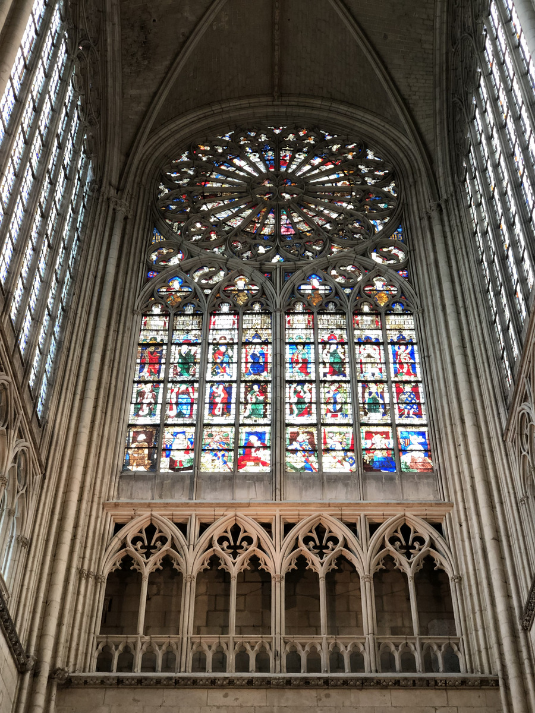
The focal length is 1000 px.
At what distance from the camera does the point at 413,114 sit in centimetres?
2092

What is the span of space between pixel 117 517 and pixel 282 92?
11.5 m

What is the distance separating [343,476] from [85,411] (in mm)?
4167

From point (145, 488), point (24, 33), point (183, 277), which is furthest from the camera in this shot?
point (183, 277)

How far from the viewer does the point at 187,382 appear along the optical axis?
1697 cm

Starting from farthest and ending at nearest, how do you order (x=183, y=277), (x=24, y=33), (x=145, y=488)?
(x=183, y=277) > (x=145, y=488) > (x=24, y=33)

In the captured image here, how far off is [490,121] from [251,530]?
7.64 metres

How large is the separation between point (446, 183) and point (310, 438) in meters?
6.43

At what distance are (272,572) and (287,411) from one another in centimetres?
319

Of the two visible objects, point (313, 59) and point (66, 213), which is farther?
point (313, 59)

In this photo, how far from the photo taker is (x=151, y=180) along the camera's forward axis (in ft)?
68.4

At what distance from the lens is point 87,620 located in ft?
44.8

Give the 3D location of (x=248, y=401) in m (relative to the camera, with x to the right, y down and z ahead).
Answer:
(-0.31, 0.75, 16.70)

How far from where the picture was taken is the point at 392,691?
42.1 ft

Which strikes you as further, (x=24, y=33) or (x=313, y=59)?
(x=313, y=59)

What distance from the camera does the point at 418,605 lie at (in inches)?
566

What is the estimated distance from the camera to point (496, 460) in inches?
575

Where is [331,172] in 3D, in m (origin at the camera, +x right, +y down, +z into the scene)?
(1.39, -3.95, 21.42)

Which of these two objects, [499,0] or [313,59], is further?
[313,59]

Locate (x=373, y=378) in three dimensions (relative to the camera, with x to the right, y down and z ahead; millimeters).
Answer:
(1797, 370, 16984)

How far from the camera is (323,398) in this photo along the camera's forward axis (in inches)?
658

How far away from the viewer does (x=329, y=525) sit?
14.7 m

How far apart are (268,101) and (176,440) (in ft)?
31.4
